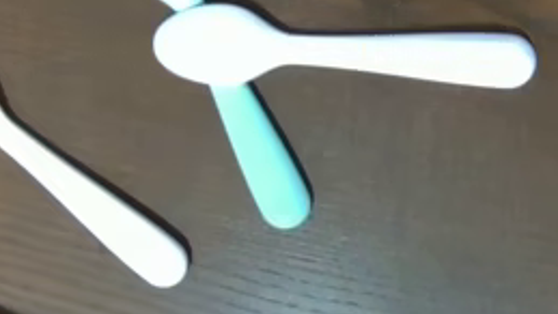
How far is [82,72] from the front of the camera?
320 millimetres

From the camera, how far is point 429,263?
0.969 feet

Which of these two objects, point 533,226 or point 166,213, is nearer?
point 533,226

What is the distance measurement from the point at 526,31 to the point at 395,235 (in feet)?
0.34

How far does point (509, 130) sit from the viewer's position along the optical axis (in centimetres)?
28.8

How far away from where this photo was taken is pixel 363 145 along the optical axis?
0.30 meters

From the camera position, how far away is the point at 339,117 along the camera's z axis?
301 millimetres

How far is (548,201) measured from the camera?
0.938ft

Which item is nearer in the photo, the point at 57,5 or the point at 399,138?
the point at 399,138

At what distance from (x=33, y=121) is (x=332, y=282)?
0.15m

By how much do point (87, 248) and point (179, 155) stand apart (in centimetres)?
5.9

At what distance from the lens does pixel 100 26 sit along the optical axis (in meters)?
0.32

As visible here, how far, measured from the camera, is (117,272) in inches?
12.59

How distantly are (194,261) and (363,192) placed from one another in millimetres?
80

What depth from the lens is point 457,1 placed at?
29.1 cm

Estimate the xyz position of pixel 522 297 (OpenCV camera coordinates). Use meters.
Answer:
(0.105, 0.061, 0.289)

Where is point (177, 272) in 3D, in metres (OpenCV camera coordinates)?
(-0.043, 0.051, 0.312)

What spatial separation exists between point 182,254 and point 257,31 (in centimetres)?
10.2

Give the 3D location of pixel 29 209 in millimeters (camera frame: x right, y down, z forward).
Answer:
(-110, 24, 326)

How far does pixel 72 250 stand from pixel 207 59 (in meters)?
0.10
